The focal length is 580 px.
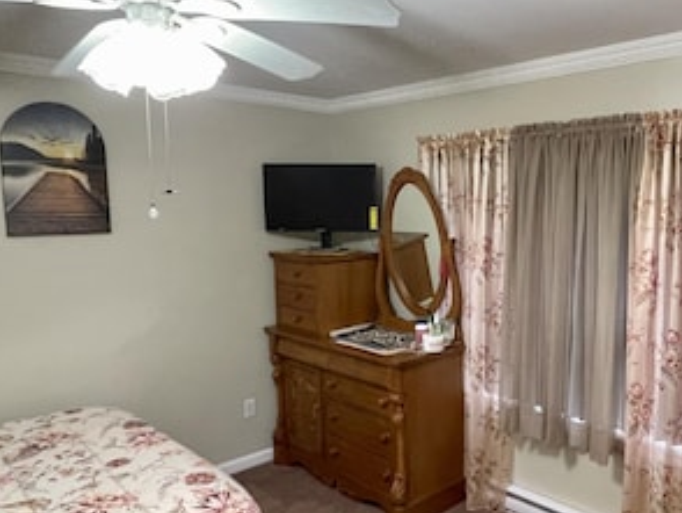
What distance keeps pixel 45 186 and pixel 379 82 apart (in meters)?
1.73

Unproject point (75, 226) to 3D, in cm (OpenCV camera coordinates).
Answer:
(-126, -15, 324)

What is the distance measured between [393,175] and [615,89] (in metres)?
1.46

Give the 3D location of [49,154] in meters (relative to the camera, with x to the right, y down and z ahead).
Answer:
(-1.34, -0.49, 3.18)

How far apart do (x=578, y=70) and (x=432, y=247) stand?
49.5 inches

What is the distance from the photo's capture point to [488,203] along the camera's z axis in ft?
9.43

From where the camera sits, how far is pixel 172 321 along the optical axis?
355 cm

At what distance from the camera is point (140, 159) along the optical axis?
11.2ft

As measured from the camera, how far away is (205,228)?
361 cm

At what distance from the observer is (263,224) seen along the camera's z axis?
12.5 ft

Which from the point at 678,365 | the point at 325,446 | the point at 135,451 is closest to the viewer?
the point at 678,365

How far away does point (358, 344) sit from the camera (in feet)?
10.3

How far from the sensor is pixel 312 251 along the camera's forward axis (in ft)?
11.9

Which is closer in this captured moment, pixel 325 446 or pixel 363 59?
pixel 363 59

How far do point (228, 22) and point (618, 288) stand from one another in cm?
182

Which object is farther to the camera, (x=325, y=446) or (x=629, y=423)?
(x=325, y=446)

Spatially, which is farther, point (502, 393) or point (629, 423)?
point (502, 393)

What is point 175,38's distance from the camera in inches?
60.5

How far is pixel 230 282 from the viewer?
12.2 feet

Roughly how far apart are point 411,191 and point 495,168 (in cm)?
66

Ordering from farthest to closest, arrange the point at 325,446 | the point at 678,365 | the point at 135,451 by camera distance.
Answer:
1. the point at 325,446
2. the point at 135,451
3. the point at 678,365

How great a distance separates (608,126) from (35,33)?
2.37 meters

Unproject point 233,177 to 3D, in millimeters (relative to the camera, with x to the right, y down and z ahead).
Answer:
(-581, -466, 3674)
